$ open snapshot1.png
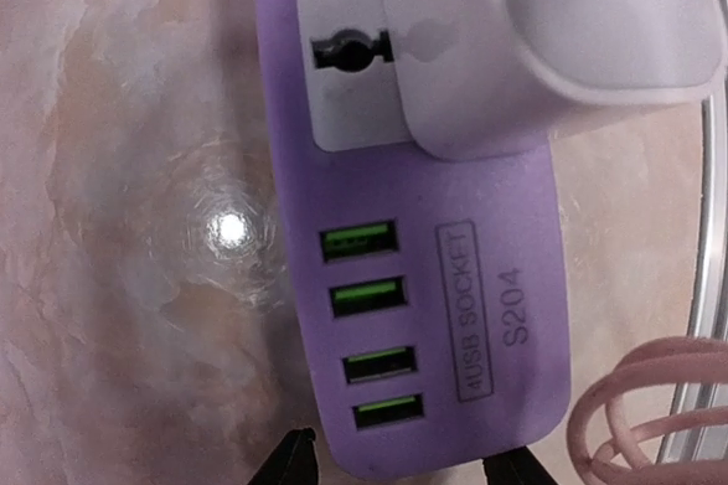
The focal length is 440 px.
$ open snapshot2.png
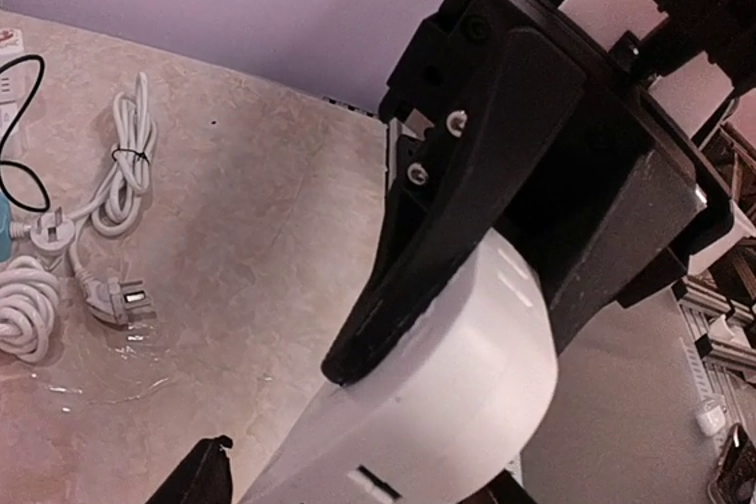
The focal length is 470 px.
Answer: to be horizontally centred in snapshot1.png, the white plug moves left.
